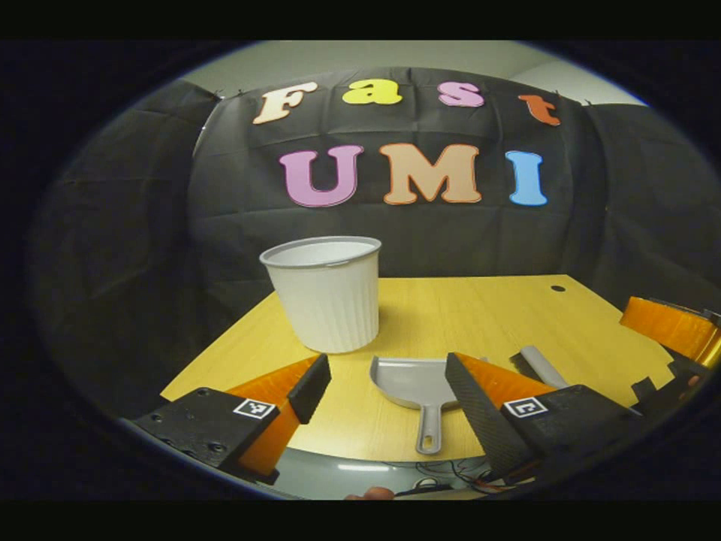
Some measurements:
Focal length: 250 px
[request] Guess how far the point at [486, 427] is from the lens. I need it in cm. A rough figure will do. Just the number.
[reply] 6
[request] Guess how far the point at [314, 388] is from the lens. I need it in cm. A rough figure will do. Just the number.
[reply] 11
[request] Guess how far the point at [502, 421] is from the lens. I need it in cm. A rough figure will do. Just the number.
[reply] 6
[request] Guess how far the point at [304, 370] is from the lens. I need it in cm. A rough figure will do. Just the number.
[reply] 11
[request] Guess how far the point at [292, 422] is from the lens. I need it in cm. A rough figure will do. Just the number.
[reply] 8
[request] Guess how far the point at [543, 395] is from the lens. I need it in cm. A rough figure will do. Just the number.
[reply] 6
